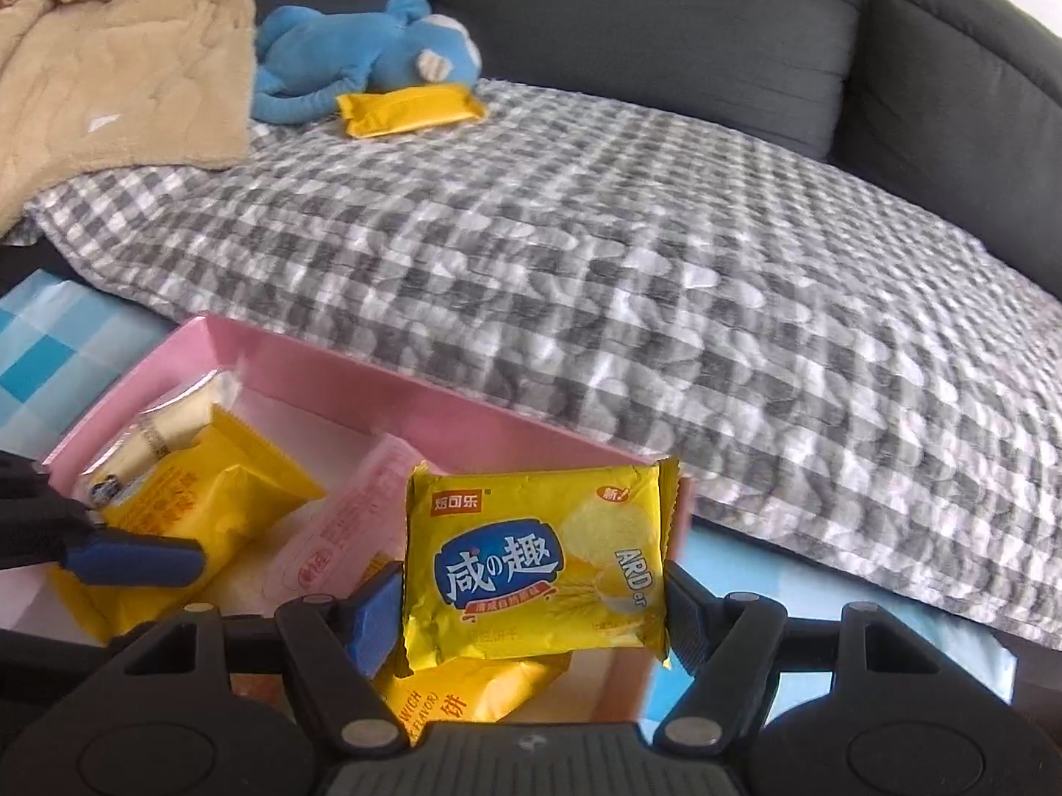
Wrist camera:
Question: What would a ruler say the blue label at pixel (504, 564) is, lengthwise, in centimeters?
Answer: 3.1 centimeters

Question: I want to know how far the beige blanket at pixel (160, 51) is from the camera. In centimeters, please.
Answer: 42.3 centimeters

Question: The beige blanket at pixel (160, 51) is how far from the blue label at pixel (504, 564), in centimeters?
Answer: 74.8 centimeters

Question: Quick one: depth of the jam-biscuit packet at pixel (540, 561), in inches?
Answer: 5.0 inches

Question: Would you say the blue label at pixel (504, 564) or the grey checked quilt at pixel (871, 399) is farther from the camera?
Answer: the grey checked quilt

